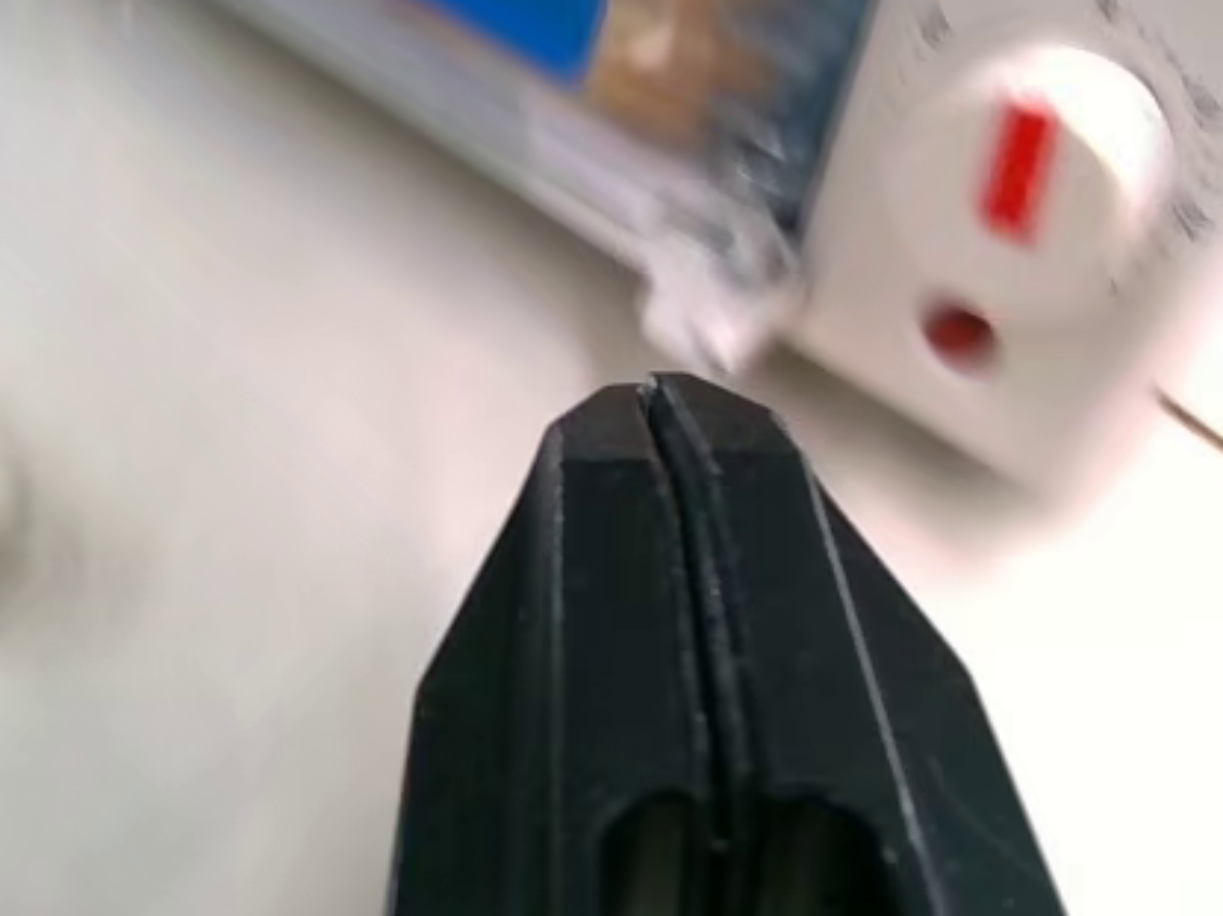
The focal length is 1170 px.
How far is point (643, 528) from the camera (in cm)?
7.0
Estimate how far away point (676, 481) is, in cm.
7.4
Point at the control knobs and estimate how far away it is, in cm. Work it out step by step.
Position in the image: (1044, 163)
Edge pixels: (888, 185), (1171, 185)
Size in the image = 1171 - 888 = 283 px
Real size ≈ 4.1 cm
Depth = focal length × real size / size in the image = 1170 × 4.1 / 283 = 17.0 cm
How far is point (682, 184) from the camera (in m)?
0.220
